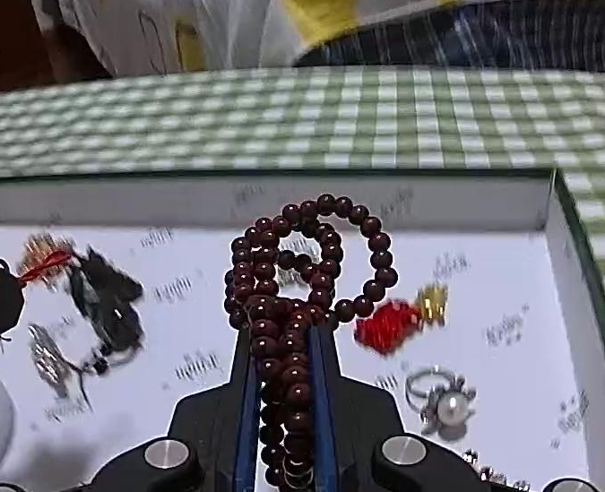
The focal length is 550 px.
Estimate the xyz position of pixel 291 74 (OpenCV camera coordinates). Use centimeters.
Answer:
(-0.9, -15.1, 47.0)

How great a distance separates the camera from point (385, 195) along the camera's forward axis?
259 mm

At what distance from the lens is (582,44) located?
0.71m

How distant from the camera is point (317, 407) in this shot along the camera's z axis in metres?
0.09

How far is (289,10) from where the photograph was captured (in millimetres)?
465

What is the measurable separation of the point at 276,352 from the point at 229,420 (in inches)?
0.99

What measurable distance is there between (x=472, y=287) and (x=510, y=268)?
22 millimetres

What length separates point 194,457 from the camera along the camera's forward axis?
77 millimetres

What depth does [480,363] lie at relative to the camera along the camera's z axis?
0.20 metres

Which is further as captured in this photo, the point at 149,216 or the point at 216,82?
the point at 216,82

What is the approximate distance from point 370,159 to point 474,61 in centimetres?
32.4

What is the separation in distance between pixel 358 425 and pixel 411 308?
13.6cm

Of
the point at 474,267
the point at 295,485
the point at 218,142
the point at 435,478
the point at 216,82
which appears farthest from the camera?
the point at 216,82

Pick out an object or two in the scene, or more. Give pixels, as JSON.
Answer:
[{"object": "dark bead strand", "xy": [304, 299]}]

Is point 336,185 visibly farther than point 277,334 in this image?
Yes

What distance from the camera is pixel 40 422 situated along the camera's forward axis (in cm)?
20.2

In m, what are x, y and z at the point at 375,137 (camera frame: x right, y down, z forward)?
(0.049, -0.072, 0.362)

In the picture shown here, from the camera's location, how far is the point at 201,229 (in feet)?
0.94
